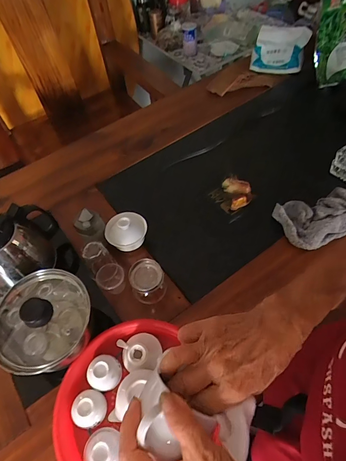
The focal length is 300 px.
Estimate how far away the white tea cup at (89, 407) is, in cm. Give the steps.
Edges: (89, 389), (89, 429)
Real size ≈ 6.2 cm
Apparent size = 429 - 389 = 40 px
Distance = focal length * real size / apparent size = 300 * 6.2 / 40 = 46.5 cm
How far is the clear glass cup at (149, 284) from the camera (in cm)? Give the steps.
Edges: (147, 258), (148, 304)
Real size ≈ 8.8 cm
Apparent size = sqrt((148 - 147)^2 + (304 - 258)^2) = 46 px
Distance = focal length * real size / apparent size = 300 * 8.8 / 46 = 57.4 cm
